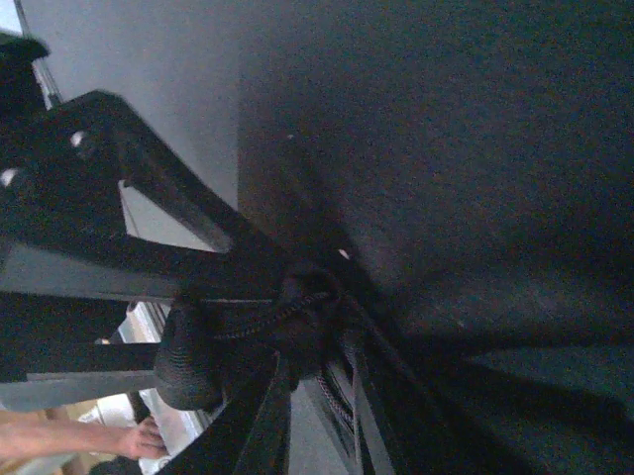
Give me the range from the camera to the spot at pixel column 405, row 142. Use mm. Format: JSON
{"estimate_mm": 68}

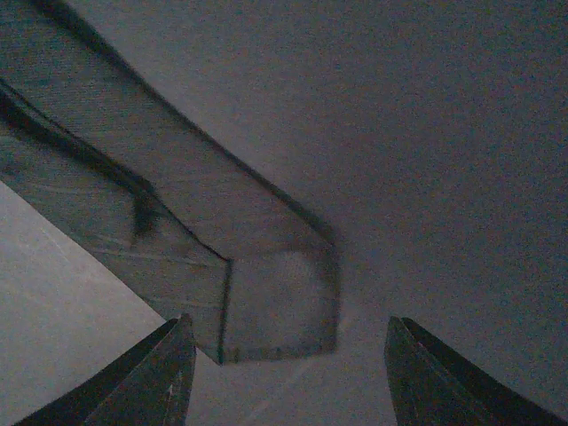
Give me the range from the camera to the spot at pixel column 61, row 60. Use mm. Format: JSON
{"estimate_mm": 130}

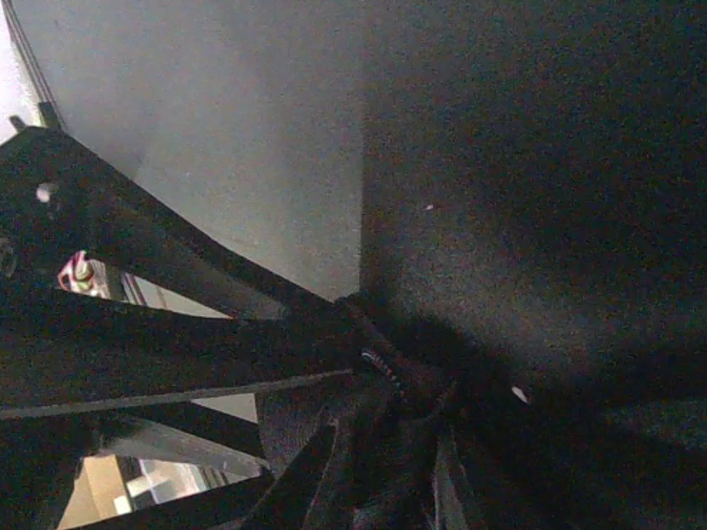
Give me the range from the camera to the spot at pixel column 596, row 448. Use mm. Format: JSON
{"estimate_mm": 73}

